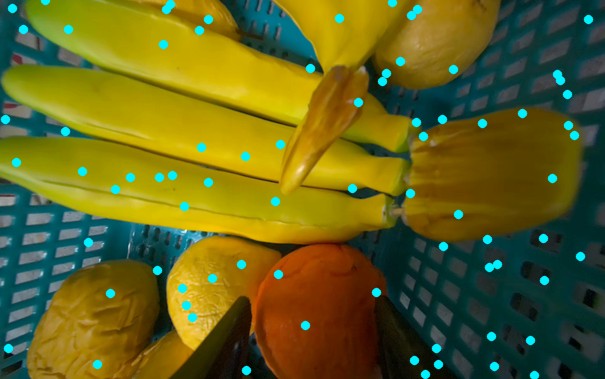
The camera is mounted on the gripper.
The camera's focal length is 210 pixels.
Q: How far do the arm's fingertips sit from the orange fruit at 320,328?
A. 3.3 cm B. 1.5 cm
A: B.
